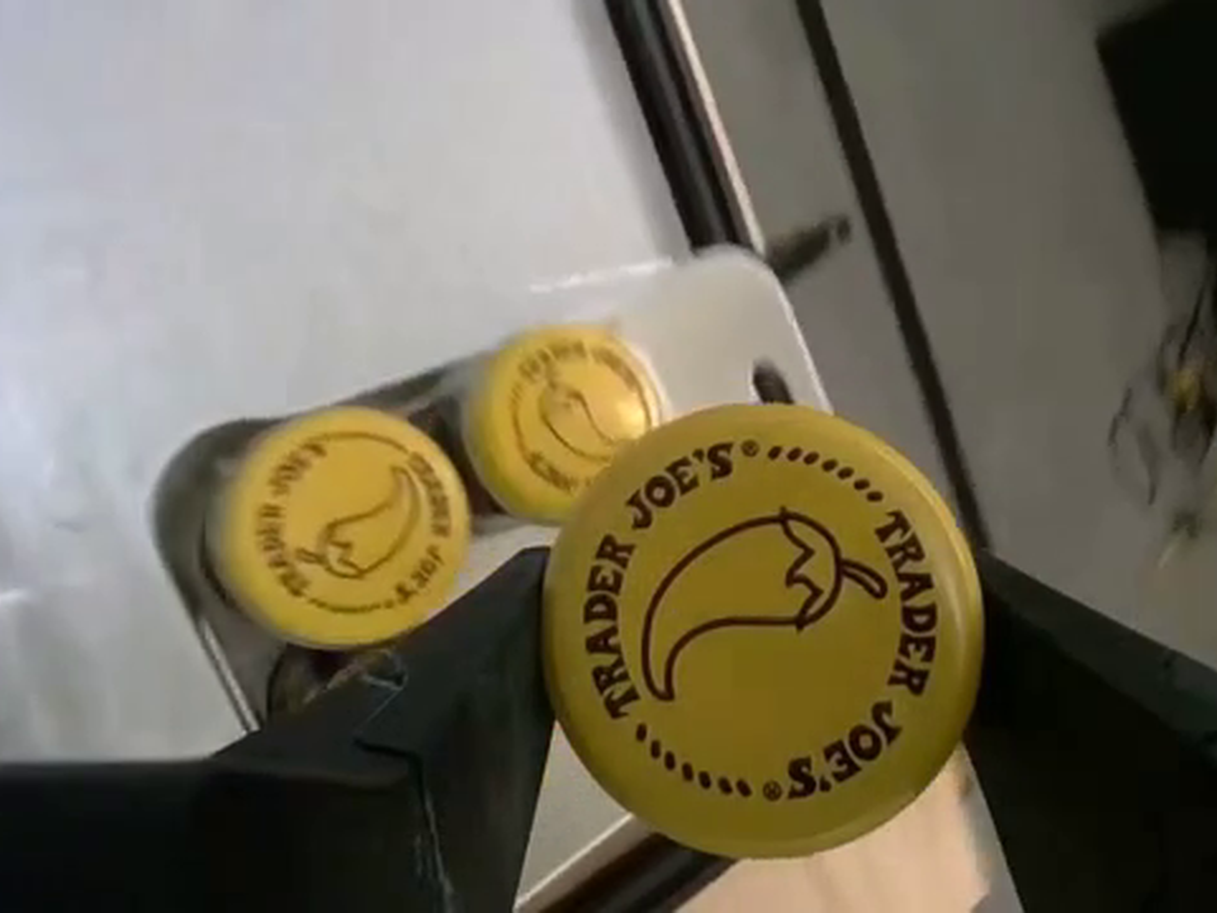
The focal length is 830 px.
(1) Which should a helper touch first if told to work through the objects from right to left in this photo, the round yellow lid near <769, 630> or the yellow-lidded jar near <566, 391>?
Solution: The round yellow lid.
(2) Which is horizontally closer to the image's left edge, the round yellow lid near <769, 630> or the yellow-lidded jar near <566, 391>?
Solution: The yellow-lidded jar.
